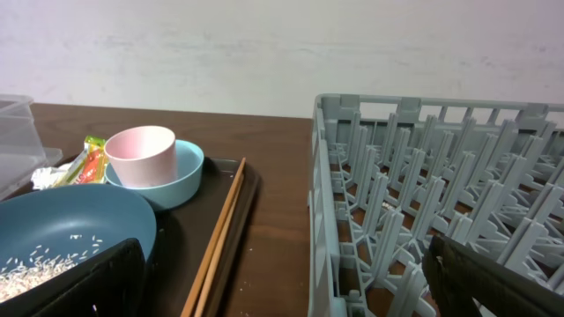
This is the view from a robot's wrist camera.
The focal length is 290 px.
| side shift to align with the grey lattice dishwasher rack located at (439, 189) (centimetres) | right 15 |
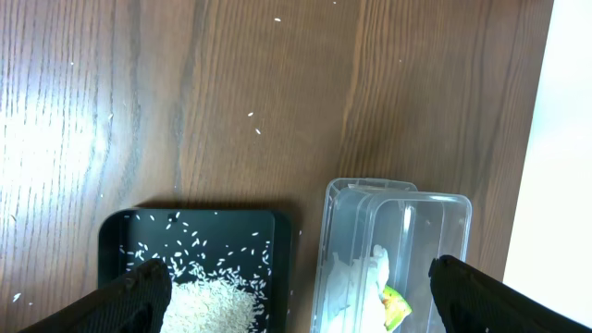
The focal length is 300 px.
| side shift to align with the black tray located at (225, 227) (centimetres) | left 8 |
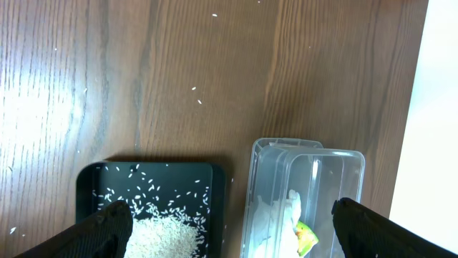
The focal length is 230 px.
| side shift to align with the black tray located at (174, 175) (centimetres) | left 8 |
